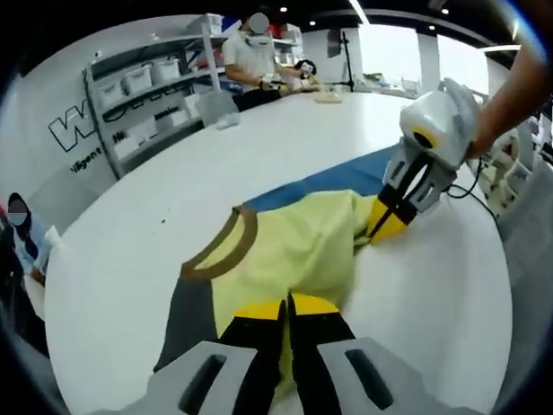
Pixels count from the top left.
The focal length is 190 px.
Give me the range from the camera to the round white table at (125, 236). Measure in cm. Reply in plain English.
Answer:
The distance between the lens and the round white table at (125, 236) is 30.3 cm.
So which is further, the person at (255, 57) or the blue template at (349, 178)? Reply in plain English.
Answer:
As for the person at (255, 57) and the blue template at (349, 178), the farther away is the person.
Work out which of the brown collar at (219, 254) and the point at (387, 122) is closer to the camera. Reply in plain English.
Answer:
Of the brown collar at (219, 254) and the point at (387, 122), the camera is closer to the brown collar at (219, 254).
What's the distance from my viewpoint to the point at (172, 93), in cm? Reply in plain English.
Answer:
The depth of the point at (172, 93) is 208.1 cm.
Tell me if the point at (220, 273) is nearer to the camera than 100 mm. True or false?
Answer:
False.
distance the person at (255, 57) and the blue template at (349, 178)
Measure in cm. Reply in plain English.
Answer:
Taking depth into account, the person at (255, 57) and the blue template at (349, 178) are 139.3 cm apart.
